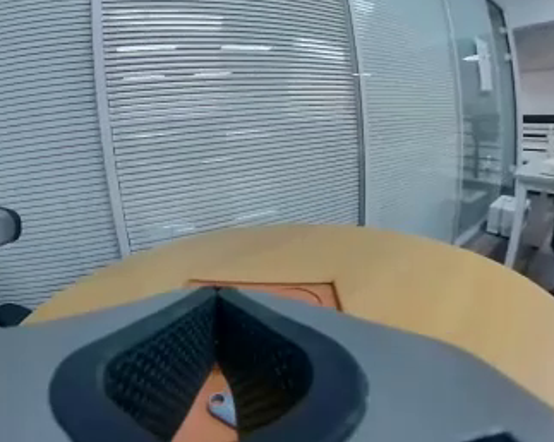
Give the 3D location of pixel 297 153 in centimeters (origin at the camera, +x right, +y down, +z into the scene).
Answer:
(9.0, -27.6, 105.3)

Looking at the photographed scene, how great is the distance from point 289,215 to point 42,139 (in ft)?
3.210

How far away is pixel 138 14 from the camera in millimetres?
599

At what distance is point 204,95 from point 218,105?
6.2cm

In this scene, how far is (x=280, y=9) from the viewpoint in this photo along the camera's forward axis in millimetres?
833

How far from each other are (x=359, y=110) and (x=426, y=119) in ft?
2.007

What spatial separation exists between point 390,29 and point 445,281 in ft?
4.347

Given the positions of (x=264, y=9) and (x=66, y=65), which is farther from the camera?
(x=264, y=9)

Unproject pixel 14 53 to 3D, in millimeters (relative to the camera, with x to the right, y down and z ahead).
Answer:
(-825, -499, 447)

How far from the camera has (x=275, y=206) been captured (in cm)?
107.4

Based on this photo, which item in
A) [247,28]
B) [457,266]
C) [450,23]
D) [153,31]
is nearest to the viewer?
[457,266]

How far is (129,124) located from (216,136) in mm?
310

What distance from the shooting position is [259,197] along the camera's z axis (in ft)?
3.366

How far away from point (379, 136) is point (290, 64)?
1.993 ft

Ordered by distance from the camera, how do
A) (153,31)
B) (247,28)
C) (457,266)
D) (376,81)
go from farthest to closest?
(376,81) → (247,28) → (153,31) → (457,266)

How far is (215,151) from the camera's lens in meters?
0.881

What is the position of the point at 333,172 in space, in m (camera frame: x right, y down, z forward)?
(0.261, -0.216, 1.176)

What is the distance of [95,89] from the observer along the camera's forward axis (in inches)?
24.57

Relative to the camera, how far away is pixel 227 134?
884 millimetres

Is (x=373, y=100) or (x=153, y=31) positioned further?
(x=373, y=100)

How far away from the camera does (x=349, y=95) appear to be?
1.103 metres

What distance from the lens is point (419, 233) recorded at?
1694 mm

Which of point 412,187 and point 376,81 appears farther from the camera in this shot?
point 412,187
